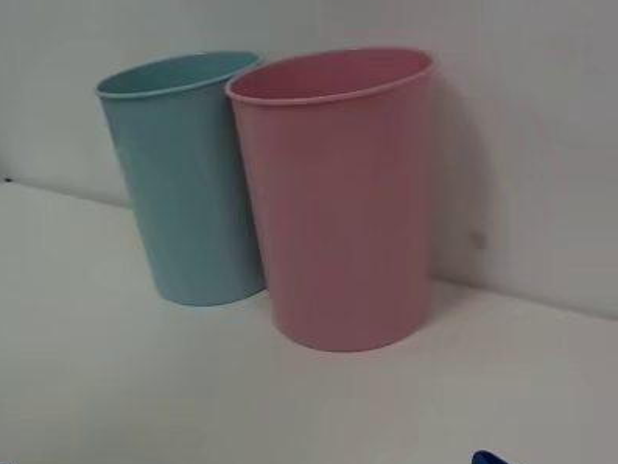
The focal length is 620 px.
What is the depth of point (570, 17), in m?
0.43
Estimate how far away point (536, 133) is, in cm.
48.1
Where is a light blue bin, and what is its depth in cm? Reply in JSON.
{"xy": [190, 182], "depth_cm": 56.5}
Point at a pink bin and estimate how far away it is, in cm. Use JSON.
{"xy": [346, 207], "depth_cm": 45.6}
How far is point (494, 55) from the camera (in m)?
0.47
